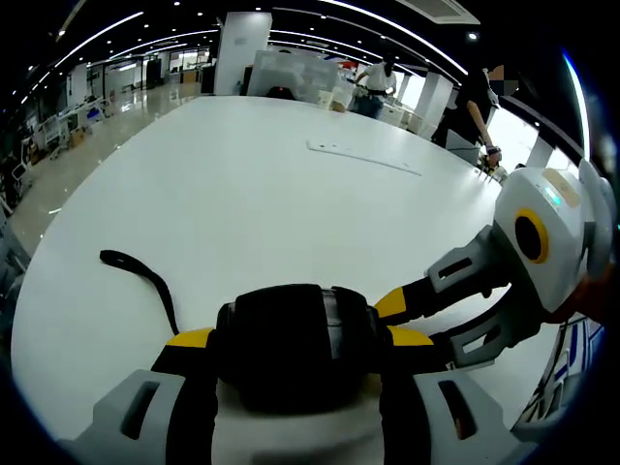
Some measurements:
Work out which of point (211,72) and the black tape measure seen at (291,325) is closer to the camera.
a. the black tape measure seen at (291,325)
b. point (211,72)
a. the black tape measure seen at (291,325)

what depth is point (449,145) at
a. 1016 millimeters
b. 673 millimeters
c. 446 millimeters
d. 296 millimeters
a. 1016 millimeters

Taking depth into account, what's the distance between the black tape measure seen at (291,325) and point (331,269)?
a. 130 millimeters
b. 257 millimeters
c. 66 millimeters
a. 130 millimeters

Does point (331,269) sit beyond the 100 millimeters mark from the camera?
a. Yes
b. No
a. Yes

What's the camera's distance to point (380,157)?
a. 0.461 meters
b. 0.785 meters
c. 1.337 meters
a. 0.461 meters

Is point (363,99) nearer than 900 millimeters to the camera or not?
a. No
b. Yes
a. No

